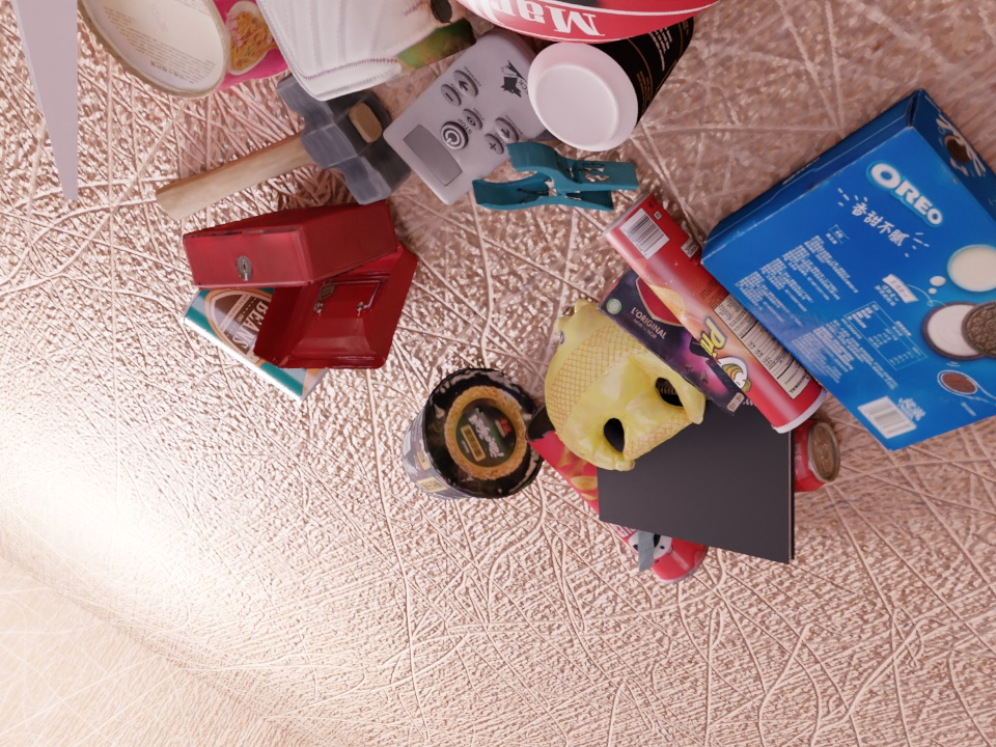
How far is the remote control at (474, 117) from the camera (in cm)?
68.4
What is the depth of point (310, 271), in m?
0.798
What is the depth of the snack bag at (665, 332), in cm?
79.7
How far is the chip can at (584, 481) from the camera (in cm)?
99.9
